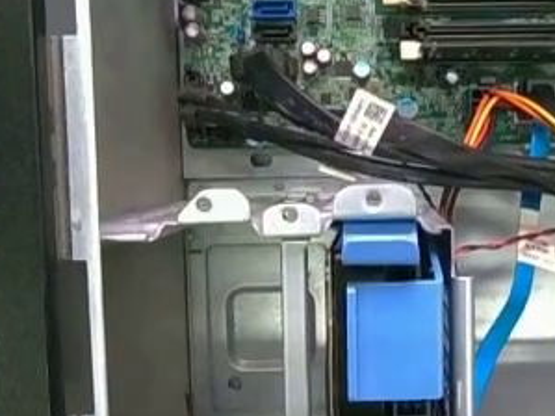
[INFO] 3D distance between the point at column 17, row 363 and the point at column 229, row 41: 17.8 centimeters.
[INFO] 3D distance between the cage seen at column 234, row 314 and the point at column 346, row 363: 16.3 centimeters.
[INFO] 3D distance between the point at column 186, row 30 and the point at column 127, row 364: 13.3 centimeters.
